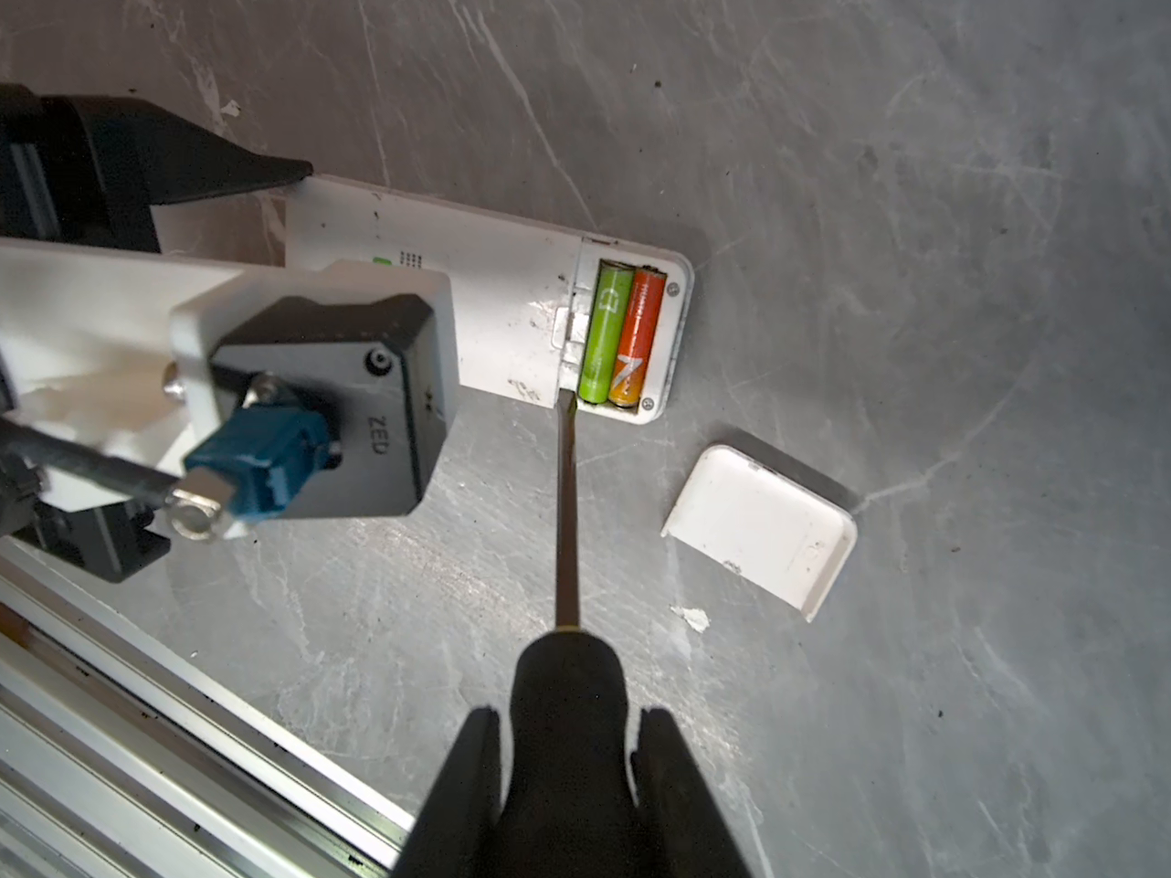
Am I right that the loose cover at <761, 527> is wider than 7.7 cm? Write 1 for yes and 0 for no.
0
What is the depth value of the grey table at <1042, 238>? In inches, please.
7.7 in
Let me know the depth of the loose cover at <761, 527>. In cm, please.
21.2 cm
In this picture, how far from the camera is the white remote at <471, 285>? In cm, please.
20.2 cm
